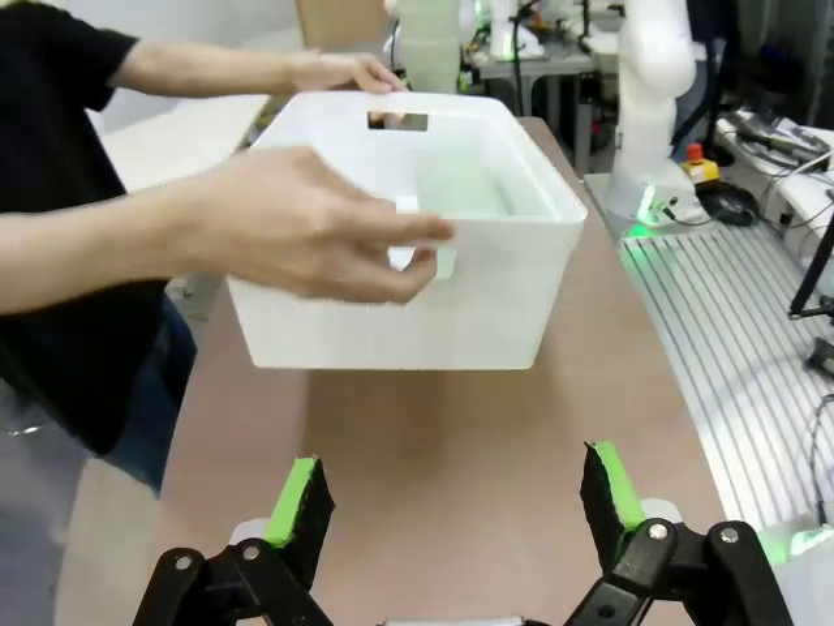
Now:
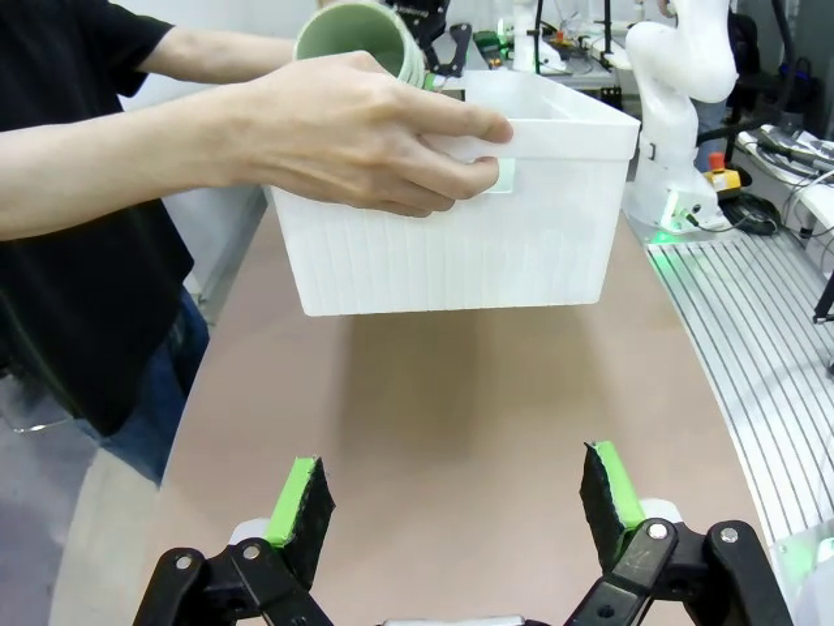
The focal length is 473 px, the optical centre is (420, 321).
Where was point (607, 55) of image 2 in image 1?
[586, 38]
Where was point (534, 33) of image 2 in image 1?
[514, 20]
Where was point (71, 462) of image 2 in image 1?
[65, 461]
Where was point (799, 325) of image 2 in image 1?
[776, 317]
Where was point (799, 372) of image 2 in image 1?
[775, 365]
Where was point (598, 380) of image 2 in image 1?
[571, 385]
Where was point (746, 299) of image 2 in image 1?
[722, 292]
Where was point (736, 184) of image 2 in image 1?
[715, 176]
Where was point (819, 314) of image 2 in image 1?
[794, 311]
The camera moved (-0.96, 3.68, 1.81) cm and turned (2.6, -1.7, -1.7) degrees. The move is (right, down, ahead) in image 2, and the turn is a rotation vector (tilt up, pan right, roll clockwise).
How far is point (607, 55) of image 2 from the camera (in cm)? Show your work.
Same point in image 1: (586, 38)
Lens distortion: too large to triangulate
Depth ≈ 179.4 cm
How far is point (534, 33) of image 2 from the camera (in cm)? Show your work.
Same point in image 1: (514, 20)
Lens distortion: too large to triangulate
Depth ≈ 166.5 cm
